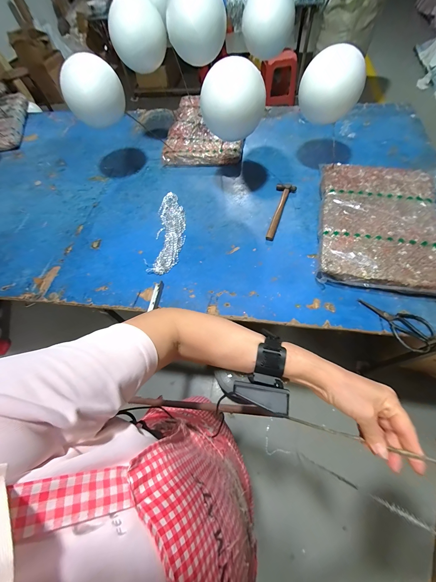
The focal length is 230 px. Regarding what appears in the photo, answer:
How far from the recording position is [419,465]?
24.4 centimetres

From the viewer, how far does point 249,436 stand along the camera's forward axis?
3.708ft

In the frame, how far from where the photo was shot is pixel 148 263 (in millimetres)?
784

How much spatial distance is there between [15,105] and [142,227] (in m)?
1.66

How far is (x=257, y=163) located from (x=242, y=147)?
122 mm

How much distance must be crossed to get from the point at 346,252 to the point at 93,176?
114.9 cm

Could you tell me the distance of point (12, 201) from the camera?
3.626 feet

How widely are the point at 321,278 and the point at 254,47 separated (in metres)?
1.20

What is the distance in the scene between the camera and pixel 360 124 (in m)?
1.14

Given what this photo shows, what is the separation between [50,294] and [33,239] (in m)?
0.31

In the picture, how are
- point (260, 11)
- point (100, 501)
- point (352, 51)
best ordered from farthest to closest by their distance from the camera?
point (260, 11)
point (352, 51)
point (100, 501)

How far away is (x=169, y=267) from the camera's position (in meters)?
0.77

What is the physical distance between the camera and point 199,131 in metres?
1.09

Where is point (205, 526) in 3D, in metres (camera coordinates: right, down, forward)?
(-0.011, 0.209, 0.204)

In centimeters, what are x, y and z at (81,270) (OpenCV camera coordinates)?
(-48.4, -7.3, 81.4)

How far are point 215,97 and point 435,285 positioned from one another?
31.65 inches

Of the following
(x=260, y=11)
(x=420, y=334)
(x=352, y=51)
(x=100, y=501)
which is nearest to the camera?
(x=100, y=501)

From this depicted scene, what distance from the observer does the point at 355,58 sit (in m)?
0.68

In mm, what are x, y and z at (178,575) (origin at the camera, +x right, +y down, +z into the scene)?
(-28, 200, 162)

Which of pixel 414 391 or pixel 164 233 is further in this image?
pixel 414 391

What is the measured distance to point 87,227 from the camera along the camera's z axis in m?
0.92

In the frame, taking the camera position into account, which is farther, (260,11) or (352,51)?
(260,11)

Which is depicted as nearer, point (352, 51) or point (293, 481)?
point (352, 51)
